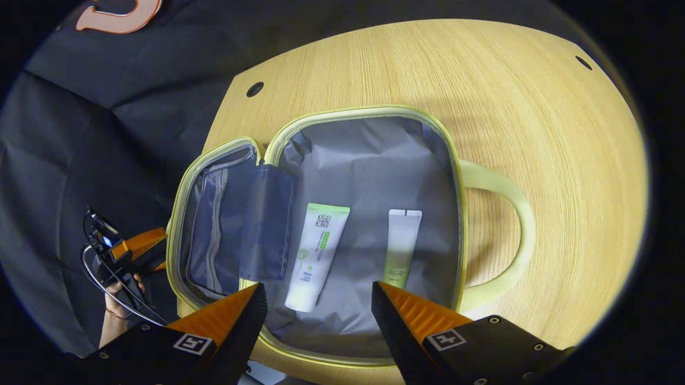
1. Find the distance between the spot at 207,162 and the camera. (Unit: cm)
35.7
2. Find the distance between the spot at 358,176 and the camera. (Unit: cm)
29.3
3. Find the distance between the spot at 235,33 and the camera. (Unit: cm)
35.7
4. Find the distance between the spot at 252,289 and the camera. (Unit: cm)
13.0
